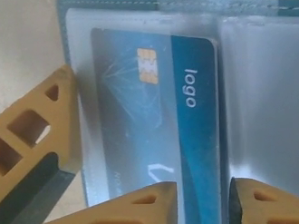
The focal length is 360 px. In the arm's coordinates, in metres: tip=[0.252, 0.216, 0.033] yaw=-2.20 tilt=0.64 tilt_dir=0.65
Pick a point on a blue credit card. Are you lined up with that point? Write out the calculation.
Blue credit card: at (147, 125)
Where the gripper would land, going straight down: (249, 158)
Gap right in the picture: about -0.039 m
Gap up in the picture: about 0.003 m
Picture right, in the arm's axes = (cos(yaw), sin(yaw)) = (cos(-2.20), sin(-2.20)) = (-0.589, -0.808)
Picture up, in the arm's axes = (-sin(yaw), cos(yaw)) = (0.808, -0.589)
Move = gap right * picture right + gap up * picture up = -0.039 * (-0.589, -0.808) + 0.003 * (0.808, -0.589) = (0.025, 0.030) m
Target = tip + move = (0.252, 0.216) + (0.025, 0.030) = (0.277, 0.246) m
Length of the move = sqrt(0.025^2 + 0.030^2) = 0.039 m
Lined up (within 0.02 m)? 0.039 >= 0.02, so no
